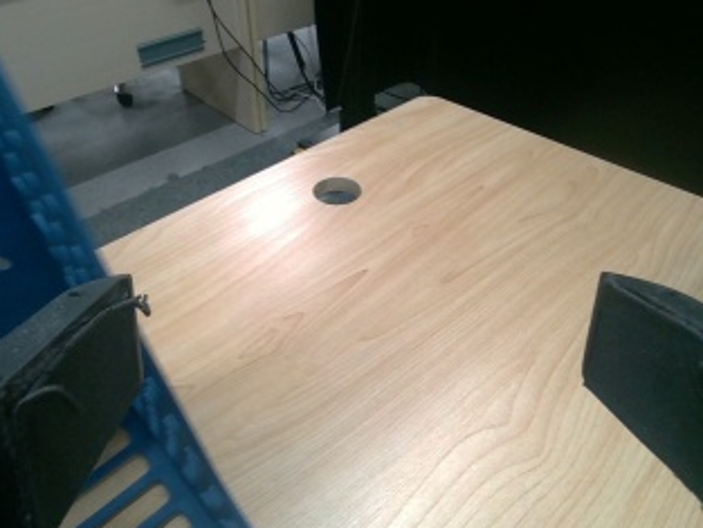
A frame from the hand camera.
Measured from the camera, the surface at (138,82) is 2.19 meters away.
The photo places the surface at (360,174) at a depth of 0.53 meters.
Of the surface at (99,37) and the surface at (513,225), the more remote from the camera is the surface at (99,37).
